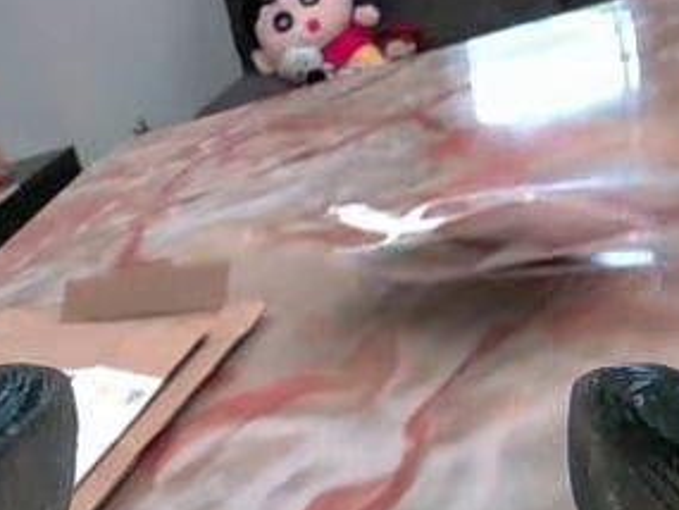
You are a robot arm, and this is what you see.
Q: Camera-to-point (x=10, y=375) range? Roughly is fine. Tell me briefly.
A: Roughly 9 centimeters from the viewpoint.
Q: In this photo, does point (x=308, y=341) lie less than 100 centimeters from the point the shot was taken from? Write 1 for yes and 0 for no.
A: 1
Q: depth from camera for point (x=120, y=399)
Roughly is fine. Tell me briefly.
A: 39 centimeters or so.
